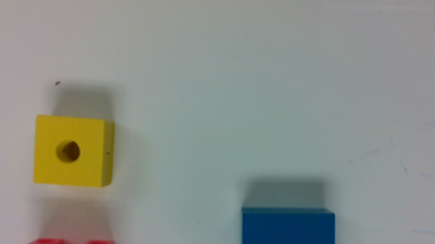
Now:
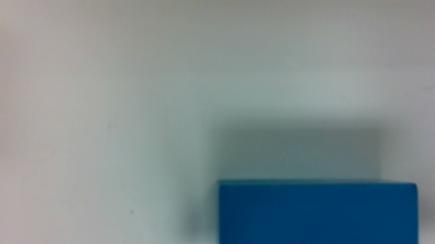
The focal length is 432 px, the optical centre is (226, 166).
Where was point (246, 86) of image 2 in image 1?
[254, 165]
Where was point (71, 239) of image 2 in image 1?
[177, 230]
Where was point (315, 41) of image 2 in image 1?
[285, 146]
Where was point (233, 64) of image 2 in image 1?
[248, 155]
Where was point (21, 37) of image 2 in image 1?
[158, 144]
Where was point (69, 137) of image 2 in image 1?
[177, 187]
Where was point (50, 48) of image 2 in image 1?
[170, 149]
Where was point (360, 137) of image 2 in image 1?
[304, 188]
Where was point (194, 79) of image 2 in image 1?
[231, 162]
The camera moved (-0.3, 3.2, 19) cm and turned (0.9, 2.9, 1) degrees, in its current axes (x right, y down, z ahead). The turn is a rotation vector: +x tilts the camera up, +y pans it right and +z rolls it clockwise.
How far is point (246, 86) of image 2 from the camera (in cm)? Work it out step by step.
Same point in image 1: (254, 165)
Lens distortion: small
With the camera's turn undone = (254, 165) rotated by (-0.9, -2.9, -1) degrees = (232, 171)
Parallax in y = 171 - 86 = 85 px
Pixels from centre = 171 - 166 = 5 px
Depth = (focal length × move down - pixels from centre × move ahead) / parallax = (432 × 3.2 - 5 × 19) / 85 = (1382.4 - 95) / 85 = 1287.4 / 85 = 15.1 cm
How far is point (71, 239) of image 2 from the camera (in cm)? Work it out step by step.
Same point in image 1: (177, 230)
Lens distortion: small
With the camera's turn undone = (177, 230) rotated by (-0.9, -2.9, -1) degrees = (156, 238)
Parallax in x = 156 - 71 = 85 px
Pixels from centre = 156 - 226 = -70 px
Depth = (focal length × move right - pixels from centre × move ahead) / parallax = (432 × (-0.3) - (-70) × 19) / 85 = (-129.6 - (-1330)) / 85 = 1200.4 / 85 = 14.1 cm
